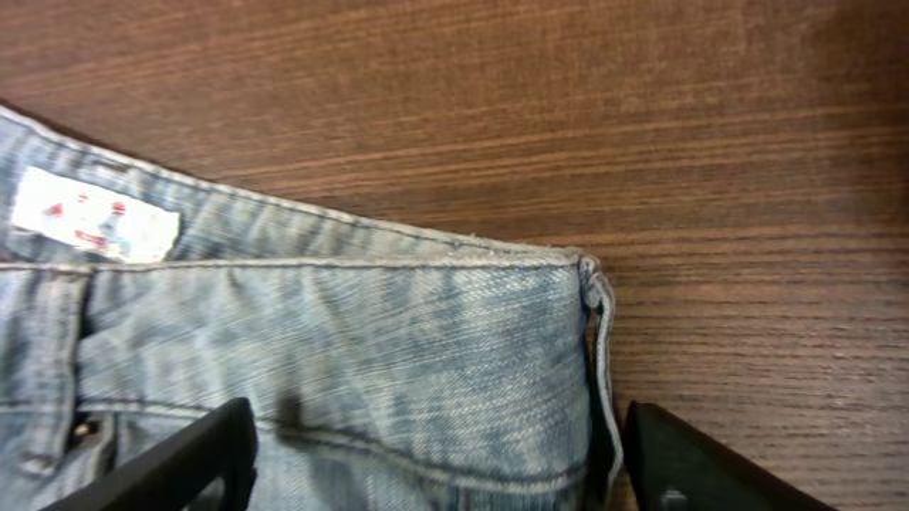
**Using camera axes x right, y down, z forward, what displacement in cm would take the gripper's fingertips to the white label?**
[-9.4, -4.3, 3.2]

